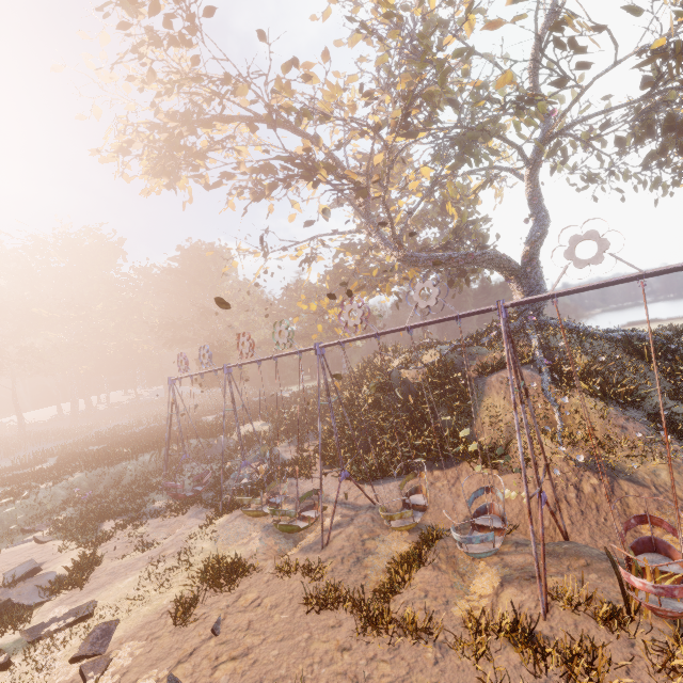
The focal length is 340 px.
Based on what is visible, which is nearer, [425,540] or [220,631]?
[220,631]

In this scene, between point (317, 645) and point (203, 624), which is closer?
point (317, 645)

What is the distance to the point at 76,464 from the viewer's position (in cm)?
2572

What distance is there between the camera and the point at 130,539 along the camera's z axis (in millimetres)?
13891

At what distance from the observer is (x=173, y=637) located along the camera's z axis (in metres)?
7.95

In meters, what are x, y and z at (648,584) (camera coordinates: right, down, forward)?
(5.20, 4.12, 5.79)

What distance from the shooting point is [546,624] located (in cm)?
644

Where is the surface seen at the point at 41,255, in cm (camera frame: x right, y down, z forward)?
(-5061, -1447, 5753)

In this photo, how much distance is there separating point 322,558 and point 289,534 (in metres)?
2.87

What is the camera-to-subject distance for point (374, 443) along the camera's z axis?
55.1 feet

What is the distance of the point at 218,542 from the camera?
12.3 metres

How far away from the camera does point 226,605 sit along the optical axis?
870 centimetres

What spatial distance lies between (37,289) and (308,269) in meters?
57.0

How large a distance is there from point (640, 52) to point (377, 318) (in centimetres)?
4236

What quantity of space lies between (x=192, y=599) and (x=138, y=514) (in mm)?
9705

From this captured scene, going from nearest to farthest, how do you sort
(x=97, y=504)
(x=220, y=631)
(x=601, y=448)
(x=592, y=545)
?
(x=220, y=631) → (x=592, y=545) → (x=601, y=448) → (x=97, y=504)

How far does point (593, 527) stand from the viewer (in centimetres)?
971

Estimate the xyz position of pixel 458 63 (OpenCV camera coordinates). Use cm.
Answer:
(751, -1787, 2195)

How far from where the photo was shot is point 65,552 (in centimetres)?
1355

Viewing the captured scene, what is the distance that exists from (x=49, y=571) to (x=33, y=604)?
10.2 feet

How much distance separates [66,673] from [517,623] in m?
9.64

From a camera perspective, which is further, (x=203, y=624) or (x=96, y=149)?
(x=96, y=149)

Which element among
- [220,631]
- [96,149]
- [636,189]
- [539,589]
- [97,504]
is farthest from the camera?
[636,189]
